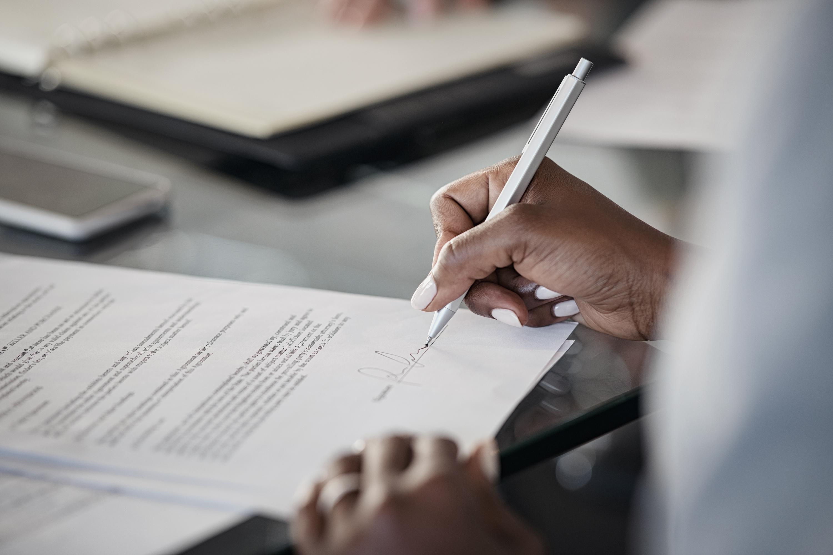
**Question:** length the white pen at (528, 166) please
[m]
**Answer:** I'd say 0.13 metres.

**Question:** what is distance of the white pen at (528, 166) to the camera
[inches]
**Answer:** It's about 20 inches away.

